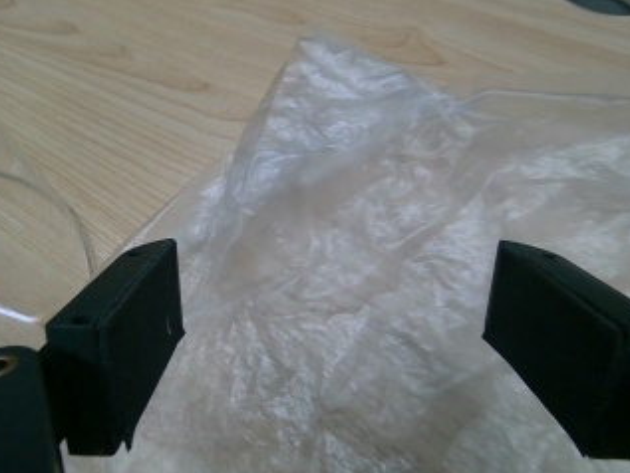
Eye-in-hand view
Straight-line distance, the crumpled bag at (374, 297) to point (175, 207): 0.076 m.
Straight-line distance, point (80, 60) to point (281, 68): 0.095 m.
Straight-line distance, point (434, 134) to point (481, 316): 0.072 m.
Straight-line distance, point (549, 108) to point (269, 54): 0.118 m.
